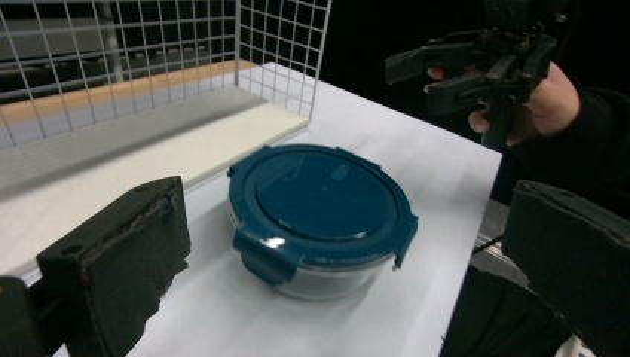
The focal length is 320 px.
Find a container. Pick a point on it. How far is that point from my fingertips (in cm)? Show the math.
Where the fingertips would meet: at (342, 200), depth ≈ 11.4 cm
Container: at (323, 216), depth ≈ 23.6 cm
Forward = object depth − fingertip depth = 23.6 − 11.4 = 12.2 cm
Right of the fingertips ≈ -0.4 cm
Down from the fingertips ≈ 2.0 cm
Total distance = √(forward² + right² + down²) = √(12.2² + (-0.4)² + 2.0²) = 12.4 cm
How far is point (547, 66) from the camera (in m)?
0.270
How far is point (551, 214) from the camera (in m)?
0.073
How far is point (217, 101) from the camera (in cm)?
48.7
